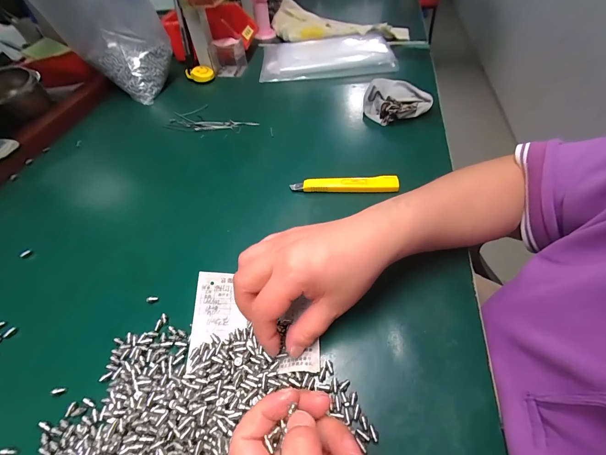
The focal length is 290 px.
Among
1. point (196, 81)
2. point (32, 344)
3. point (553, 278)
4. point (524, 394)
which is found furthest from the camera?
point (196, 81)

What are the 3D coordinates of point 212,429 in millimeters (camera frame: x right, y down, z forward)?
(-62, 139, 202)

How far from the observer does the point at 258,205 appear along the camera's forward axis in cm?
59.8

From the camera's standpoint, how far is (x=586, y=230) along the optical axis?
224mm

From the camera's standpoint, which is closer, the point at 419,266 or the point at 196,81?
the point at 419,266

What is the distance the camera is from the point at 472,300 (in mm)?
261

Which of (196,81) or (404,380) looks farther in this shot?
(196,81)

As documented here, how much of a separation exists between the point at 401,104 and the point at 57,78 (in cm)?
65.7

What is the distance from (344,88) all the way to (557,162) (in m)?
0.376

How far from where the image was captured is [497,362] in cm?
22.7

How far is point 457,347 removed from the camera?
23.6 centimetres

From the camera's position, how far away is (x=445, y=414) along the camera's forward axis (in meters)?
0.207

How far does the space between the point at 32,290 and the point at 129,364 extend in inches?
6.37

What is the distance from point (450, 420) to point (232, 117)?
583mm

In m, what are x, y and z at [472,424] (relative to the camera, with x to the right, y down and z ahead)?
(0.118, 0.137, 0.203)

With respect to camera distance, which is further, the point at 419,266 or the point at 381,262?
the point at 419,266

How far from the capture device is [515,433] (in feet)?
0.629

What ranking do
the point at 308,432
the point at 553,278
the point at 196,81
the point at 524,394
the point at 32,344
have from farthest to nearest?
the point at 196,81, the point at 32,344, the point at 553,278, the point at 524,394, the point at 308,432

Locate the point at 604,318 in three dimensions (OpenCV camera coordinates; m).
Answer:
(0.190, 0.057, 0.185)

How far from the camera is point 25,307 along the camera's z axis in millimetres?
294

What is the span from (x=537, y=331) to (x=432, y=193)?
5.22 inches

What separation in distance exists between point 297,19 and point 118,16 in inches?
16.22

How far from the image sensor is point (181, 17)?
21.85 inches
